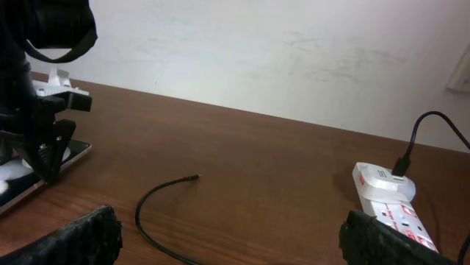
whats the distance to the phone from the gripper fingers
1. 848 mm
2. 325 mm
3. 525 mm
2
